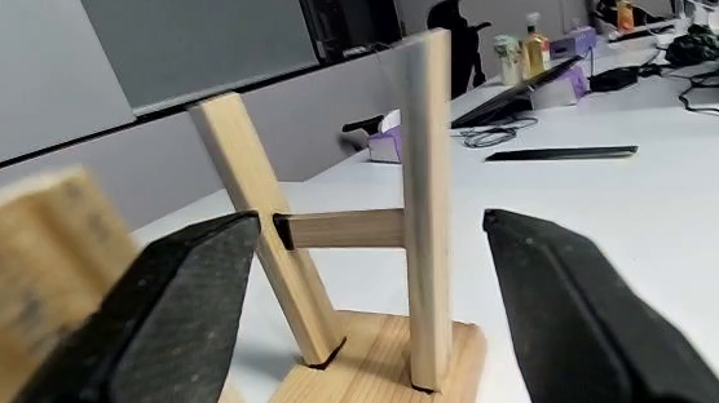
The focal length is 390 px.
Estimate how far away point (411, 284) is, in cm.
21.4
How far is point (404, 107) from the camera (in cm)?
17.2
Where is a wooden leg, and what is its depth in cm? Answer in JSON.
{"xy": [433, 247], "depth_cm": 20.0}
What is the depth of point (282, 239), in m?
0.239
